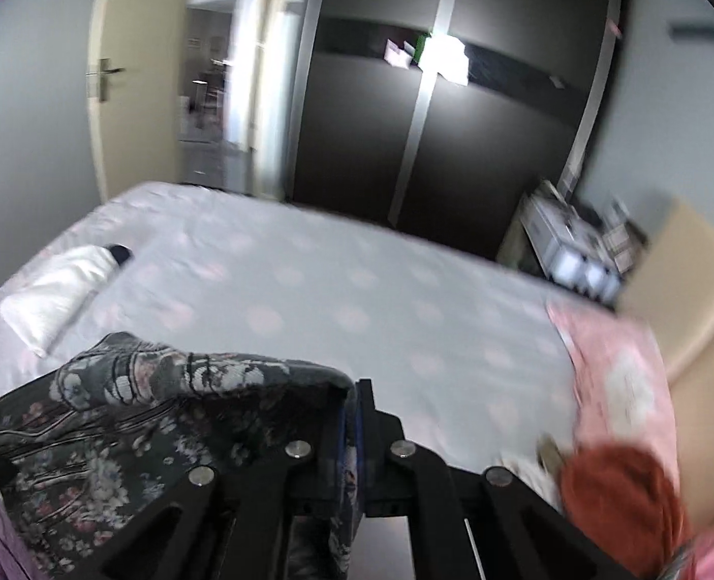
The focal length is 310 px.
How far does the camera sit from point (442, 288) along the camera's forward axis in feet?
2.734

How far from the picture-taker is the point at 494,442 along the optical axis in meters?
0.499

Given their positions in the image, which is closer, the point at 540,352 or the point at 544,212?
the point at 540,352

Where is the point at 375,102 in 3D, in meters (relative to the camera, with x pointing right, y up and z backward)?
(0.108, 1.036, -1.512)

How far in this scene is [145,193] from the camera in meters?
0.987

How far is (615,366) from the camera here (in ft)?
1.936

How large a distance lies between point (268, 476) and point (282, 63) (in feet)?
6.394

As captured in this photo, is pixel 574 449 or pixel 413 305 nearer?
pixel 574 449

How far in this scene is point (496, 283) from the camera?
91.4cm

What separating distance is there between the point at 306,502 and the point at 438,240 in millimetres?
1894

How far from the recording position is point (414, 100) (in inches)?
56.94

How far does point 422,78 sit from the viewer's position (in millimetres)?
1364

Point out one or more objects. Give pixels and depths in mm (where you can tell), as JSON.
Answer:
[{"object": "white folded cloth", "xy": [57, 295]}, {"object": "bed", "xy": [354, 292], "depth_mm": 751}, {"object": "rust-red garment", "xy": [624, 500]}, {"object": "dark flowered trousers", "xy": [151, 419]}]

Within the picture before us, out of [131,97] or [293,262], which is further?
[131,97]

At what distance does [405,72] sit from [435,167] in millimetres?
571

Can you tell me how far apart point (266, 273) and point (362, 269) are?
252mm

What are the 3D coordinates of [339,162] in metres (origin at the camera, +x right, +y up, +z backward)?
(-0.101, 0.767, -1.774)

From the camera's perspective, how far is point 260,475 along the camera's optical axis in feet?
0.216
